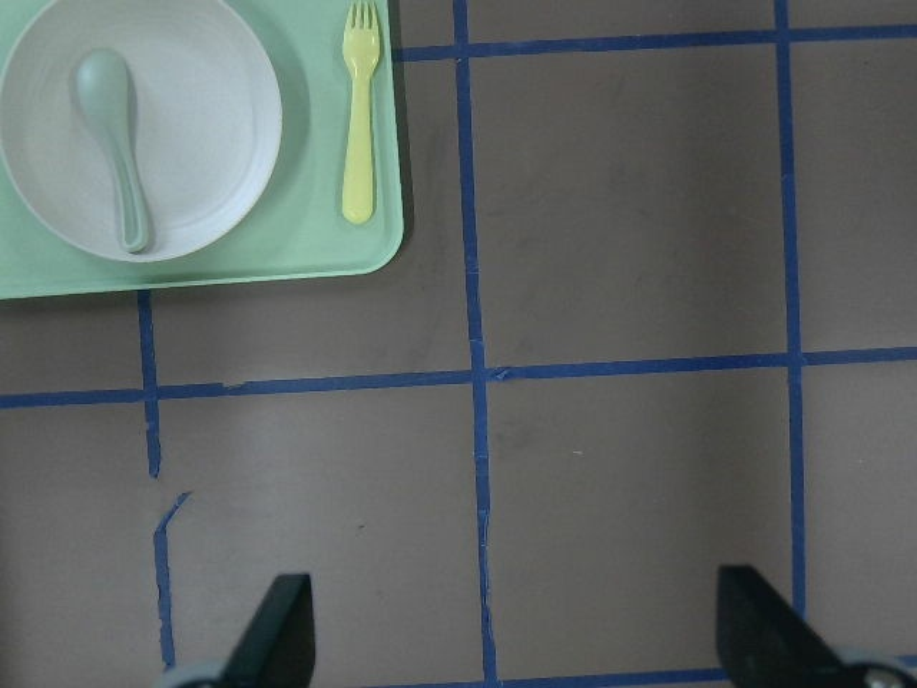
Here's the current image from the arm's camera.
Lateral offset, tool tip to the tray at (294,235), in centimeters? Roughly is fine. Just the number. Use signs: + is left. 14
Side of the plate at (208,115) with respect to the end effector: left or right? left
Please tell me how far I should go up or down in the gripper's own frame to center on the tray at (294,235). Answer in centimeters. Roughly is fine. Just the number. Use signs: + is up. 10
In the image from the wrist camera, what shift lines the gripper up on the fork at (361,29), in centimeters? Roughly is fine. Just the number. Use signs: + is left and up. (9, 25)
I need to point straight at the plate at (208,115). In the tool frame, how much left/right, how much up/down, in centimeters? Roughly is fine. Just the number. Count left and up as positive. (20, 19)
